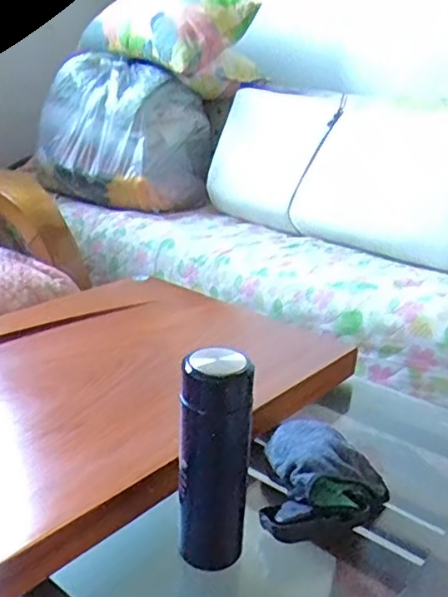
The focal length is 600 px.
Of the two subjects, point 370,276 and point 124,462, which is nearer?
point 124,462

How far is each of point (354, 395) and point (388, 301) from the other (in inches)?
14.34

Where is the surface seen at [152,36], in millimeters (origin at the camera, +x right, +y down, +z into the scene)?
(-198, -727, 1705)

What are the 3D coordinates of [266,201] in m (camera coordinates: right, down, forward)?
(0.114, -0.264, 1.657)

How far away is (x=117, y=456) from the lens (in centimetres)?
65.0

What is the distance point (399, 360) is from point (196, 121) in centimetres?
98.5

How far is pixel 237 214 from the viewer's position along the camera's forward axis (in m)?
1.734

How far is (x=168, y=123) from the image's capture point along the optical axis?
5.649ft

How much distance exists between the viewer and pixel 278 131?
5.104 ft

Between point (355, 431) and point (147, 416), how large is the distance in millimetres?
364

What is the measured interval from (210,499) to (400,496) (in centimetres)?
49.3

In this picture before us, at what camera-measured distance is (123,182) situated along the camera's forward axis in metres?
1.702

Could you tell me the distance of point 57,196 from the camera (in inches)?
71.81

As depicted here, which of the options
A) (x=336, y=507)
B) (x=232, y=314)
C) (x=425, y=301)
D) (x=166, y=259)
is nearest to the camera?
(x=336, y=507)

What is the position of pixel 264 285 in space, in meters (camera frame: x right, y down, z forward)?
(0.089, -0.029, 1.344)

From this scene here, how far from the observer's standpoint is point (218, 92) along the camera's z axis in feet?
5.771

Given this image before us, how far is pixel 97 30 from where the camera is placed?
1.832m

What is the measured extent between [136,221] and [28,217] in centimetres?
32.4

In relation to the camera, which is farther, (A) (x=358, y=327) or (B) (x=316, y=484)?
(A) (x=358, y=327)

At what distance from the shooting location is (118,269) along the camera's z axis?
160.1 cm

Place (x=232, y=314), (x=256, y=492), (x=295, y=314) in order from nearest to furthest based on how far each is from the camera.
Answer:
1. (x=256, y=492)
2. (x=232, y=314)
3. (x=295, y=314)

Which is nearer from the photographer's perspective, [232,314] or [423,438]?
[423,438]

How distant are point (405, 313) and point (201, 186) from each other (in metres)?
0.854
